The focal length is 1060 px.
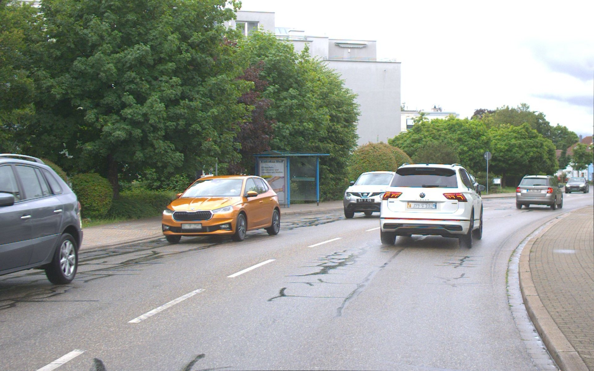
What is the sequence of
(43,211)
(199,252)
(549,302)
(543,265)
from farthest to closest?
(199,252) → (543,265) → (43,211) → (549,302)

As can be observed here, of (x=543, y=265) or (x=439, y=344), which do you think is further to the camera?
(x=543, y=265)

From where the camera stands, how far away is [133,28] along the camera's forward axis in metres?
32.4

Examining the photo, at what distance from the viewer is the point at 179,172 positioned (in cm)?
3500

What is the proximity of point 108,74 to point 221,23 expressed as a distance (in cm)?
430

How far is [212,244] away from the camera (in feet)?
71.9

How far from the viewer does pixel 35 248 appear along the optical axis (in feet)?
41.3

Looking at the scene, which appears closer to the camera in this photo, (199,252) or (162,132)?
(199,252)

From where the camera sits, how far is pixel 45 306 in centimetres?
1156

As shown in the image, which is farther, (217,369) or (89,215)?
(89,215)

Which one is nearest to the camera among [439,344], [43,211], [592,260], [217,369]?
[217,369]

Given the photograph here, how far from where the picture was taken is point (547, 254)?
63.7 feet

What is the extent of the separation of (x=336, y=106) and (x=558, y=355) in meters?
45.4

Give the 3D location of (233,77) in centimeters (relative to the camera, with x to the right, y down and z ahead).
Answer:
(-189, -321, 3268)

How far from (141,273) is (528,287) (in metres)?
5.50

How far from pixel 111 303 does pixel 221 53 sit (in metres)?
22.6

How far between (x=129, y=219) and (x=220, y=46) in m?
6.22

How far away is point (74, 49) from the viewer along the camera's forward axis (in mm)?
31768

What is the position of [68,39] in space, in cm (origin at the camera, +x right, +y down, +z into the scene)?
(-685, -428, 3200)

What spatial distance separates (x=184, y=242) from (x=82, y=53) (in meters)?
10.8

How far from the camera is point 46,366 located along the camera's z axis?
26.5ft

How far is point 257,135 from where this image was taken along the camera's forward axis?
43936 millimetres

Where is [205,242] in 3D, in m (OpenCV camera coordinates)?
(-1.95, 1.31, 23.06)
